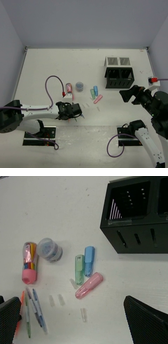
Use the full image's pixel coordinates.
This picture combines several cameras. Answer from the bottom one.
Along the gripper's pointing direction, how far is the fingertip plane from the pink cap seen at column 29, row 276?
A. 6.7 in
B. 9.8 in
B.
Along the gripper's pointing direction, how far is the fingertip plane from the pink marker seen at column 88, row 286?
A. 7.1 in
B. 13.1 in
A.
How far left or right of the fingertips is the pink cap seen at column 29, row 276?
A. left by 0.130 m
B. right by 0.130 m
A.
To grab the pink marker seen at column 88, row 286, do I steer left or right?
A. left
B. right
B.
